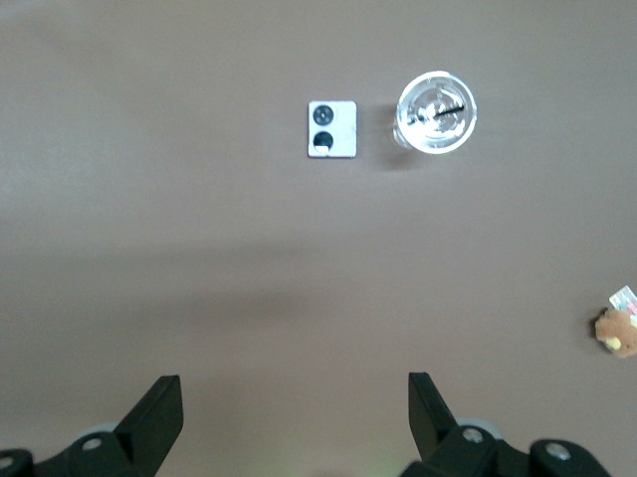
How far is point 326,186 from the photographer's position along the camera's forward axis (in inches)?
24.62

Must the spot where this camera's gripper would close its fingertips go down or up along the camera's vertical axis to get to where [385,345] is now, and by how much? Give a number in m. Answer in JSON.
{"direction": "down", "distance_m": 0.122}

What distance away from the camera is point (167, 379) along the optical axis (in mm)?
155

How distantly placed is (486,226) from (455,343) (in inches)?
8.14

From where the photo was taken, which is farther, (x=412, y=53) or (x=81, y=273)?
(x=81, y=273)

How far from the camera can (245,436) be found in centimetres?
69.3

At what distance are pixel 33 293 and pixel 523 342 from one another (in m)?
0.849

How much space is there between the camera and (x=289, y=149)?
61.8 cm

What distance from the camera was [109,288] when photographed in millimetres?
657

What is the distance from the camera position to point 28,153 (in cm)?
62.6

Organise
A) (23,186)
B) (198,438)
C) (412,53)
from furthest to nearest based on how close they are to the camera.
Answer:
1. (198,438)
2. (23,186)
3. (412,53)

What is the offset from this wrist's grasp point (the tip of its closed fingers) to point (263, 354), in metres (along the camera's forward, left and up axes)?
(0.505, 0.090, -0.139)

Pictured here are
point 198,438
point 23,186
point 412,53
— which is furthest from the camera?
point 198,438

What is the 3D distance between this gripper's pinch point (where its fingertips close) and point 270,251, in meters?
0.486

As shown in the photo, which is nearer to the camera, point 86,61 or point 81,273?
point 86,61

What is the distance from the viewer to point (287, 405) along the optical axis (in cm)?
68.2

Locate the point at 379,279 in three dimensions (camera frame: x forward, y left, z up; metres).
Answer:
(0.646, -0.098, -0.067)

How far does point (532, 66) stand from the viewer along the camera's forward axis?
1.942 ft

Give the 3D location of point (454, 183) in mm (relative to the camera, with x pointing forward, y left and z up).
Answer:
(621, -215, 92)

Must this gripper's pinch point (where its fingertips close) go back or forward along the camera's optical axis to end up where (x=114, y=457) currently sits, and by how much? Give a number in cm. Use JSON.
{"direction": "back", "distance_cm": 6.6}

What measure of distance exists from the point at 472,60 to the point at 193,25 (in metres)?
0.436

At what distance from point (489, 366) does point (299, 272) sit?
0.368m

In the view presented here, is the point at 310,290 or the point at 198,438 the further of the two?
the point at 198,438

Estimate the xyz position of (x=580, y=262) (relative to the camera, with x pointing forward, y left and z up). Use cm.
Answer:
(63.5, -43.2, -3.8)

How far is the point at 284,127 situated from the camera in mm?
613

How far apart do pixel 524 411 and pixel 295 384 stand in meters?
0.408

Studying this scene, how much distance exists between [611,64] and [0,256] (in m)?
1.042
